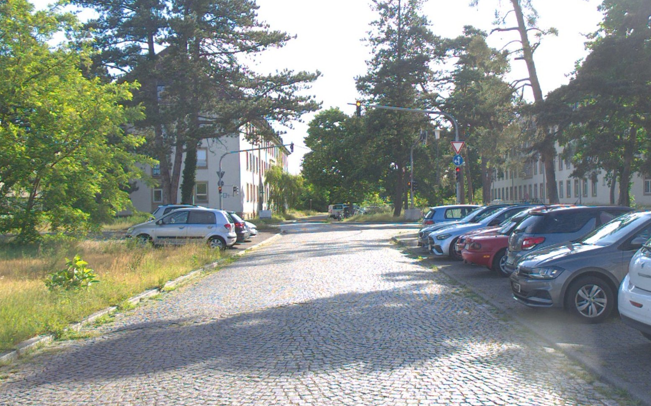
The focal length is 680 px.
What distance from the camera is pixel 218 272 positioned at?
17.1m

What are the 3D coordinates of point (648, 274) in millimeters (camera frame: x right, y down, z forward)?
(3296, 700, 6746)

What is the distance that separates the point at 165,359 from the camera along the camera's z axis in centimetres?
717

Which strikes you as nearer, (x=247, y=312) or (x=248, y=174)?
(x=247, y=312)

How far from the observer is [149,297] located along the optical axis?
12.6 meters

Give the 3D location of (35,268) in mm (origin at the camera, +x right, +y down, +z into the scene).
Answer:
(-6805, 1478, 16330)

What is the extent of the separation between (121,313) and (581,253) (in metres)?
6.97

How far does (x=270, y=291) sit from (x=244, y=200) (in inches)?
2484

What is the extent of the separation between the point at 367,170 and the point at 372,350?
59.3 metres

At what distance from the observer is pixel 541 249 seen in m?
9.98

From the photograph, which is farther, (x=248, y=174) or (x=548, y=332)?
(x=248, y=174)

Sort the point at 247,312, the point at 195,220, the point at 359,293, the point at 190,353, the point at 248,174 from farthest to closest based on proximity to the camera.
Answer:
the point at 248,174
the point at 195,220
the point at 359,293
the point at 247,312
the point at 190,353

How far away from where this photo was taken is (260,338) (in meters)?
7.83

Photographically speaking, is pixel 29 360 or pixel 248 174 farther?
pixel 248 174

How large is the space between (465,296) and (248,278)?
16.8 ft

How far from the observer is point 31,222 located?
21.9m

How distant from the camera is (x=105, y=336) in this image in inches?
338

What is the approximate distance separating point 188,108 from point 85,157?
746 inches

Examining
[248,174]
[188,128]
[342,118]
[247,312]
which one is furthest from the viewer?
[248,174]

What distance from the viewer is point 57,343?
8.38 m

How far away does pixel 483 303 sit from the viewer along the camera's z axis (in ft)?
36.0

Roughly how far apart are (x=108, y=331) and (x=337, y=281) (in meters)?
5.53

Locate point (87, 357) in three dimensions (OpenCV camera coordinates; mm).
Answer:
(-2540, 1578, 7410)
